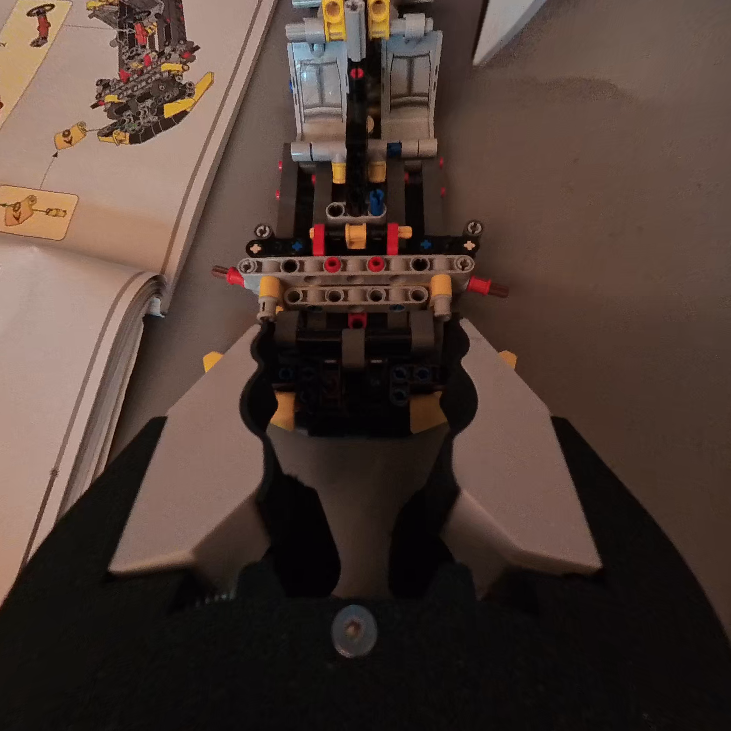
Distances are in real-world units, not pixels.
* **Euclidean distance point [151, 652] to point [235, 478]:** 3.1 cm
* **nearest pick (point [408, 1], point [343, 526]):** point [343, 526]
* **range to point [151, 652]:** 4.7 cm
